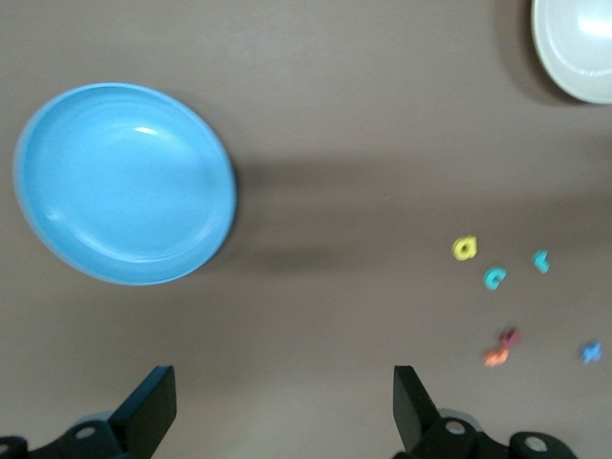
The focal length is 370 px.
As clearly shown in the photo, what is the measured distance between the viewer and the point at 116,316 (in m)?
0.422

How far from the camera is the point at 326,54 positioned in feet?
1.174

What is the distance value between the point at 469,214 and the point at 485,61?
164 mm

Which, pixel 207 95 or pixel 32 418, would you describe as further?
pixel 32 418

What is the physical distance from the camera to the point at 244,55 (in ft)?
1.149

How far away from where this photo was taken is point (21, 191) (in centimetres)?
34.0

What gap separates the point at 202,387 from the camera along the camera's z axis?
46.7 centimetres

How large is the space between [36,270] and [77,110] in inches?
7.15

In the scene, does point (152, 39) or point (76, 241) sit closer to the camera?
point (152, 39)

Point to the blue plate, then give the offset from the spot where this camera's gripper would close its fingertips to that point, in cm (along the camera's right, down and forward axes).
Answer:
[124, 181], offset (-17.5, -11.5, 20.6)

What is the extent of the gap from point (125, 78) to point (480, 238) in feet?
1.376

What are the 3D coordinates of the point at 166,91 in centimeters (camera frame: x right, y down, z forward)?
(-13.6, -13.6, 35.3)

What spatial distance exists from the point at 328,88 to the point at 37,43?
0.870 feet

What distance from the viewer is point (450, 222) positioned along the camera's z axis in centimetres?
43.2

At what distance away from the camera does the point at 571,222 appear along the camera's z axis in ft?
1.483

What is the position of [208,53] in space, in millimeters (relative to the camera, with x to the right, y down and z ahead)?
(-94, -170, 346)

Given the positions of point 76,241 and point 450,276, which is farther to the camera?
point 450,276

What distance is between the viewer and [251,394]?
479mm
